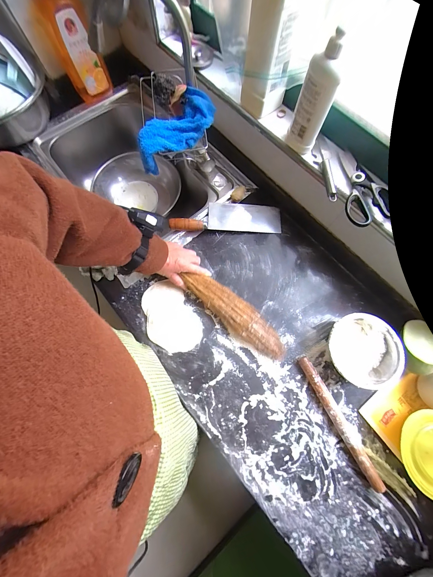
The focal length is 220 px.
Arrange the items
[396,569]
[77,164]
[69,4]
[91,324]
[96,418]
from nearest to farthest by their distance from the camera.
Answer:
[96,418] → [91,324] → [396,569] → [69,4] → [77,164]

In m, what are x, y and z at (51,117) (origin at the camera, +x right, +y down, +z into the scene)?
(-0.535, -0.555, 0.723)

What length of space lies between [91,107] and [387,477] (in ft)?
4.282

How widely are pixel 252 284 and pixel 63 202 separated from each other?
0.425m

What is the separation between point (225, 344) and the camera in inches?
21.17

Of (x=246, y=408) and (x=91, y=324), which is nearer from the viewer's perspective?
(x=91, y=324)

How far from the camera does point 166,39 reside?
64.6 centimetres

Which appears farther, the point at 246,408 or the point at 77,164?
the point at 77,164

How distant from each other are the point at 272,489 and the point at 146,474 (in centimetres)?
36.8

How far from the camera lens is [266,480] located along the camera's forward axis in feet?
1.500

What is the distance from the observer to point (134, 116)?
31.45 inches

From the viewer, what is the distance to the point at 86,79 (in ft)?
2.336

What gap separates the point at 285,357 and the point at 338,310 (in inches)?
7.18

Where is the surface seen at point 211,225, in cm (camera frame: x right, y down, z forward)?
(-1.4, -17.2, 60.8)

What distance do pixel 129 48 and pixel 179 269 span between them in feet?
2.612

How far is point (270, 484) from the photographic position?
0.456m

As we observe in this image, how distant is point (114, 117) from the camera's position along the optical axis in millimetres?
794

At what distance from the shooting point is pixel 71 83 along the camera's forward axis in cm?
71.6

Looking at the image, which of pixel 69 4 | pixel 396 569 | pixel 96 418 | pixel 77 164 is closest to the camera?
pixel 96 418

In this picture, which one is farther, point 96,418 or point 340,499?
point 340,499

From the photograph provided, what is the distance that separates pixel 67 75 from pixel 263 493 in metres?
1.255

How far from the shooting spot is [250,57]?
0.465 metres

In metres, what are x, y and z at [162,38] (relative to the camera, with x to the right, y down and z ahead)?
(-0.157, -0.730, 0.649)
